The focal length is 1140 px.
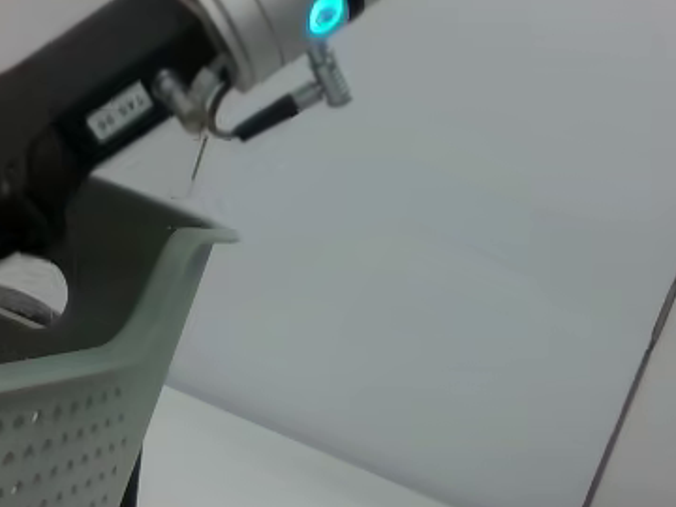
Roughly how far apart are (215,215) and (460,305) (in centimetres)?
21.8

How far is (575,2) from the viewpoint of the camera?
0.881m

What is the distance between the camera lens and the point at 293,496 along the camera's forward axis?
75.8 cm

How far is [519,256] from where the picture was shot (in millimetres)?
889

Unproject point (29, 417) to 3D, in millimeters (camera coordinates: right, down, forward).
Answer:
(-79, 42, 287)

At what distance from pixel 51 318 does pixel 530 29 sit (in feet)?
1.688

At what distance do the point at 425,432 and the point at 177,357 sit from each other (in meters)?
0.221

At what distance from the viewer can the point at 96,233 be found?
0.425 metres

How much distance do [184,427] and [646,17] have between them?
453 mm

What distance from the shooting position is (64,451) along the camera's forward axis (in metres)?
0.319

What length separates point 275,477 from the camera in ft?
2.587

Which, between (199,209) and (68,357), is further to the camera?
(199,209)

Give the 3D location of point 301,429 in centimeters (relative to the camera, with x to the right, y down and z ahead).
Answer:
(-3.0, 14.4, 93.2)

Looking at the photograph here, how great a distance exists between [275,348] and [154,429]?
0.164 metres

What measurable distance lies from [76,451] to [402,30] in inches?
25.36

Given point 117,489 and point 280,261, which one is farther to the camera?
point 280,261

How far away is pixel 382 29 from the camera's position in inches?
36.16

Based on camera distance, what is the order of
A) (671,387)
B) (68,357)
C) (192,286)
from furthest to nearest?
(671,387), (192,286), (68,357)

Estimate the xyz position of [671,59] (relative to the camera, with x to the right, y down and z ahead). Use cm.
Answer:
(24.1, -14.0, 86.3)

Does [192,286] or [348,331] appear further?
[348,331]

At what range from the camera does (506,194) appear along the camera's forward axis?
0.892 m

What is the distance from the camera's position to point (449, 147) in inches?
35.59

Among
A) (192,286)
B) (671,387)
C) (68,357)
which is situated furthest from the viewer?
(671,387)
